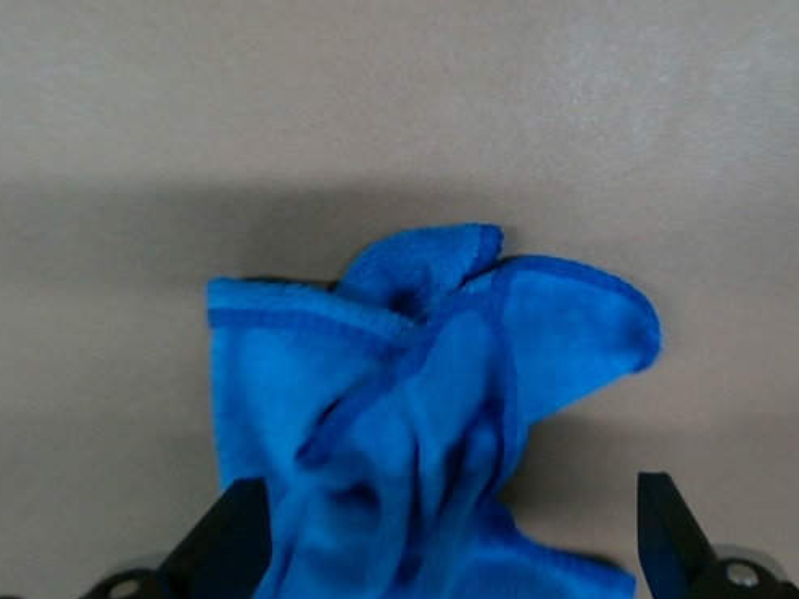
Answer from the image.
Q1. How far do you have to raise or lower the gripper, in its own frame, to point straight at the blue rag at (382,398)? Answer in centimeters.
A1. Nudge it 2.4 cm up.

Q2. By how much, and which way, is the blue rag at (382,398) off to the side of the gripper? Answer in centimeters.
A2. From here, 1.8 cm to the left.

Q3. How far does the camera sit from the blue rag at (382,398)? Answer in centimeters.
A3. Somewhere near 16.0 cm.

